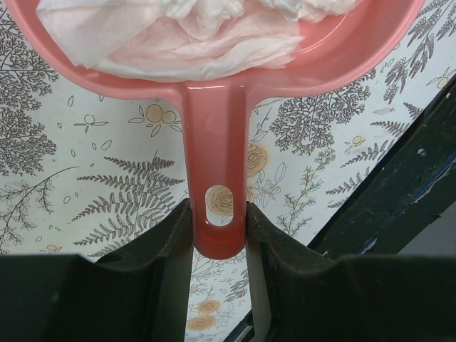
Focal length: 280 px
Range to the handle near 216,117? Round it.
approx. 11 cm
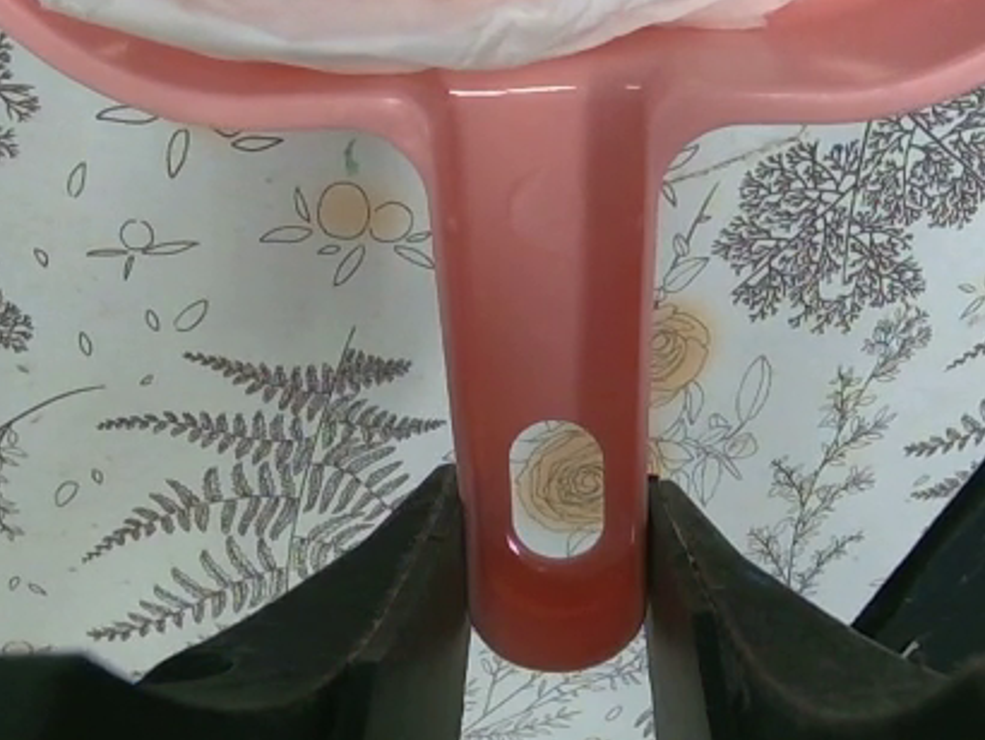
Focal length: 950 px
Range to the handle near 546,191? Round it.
approx. 11 cm
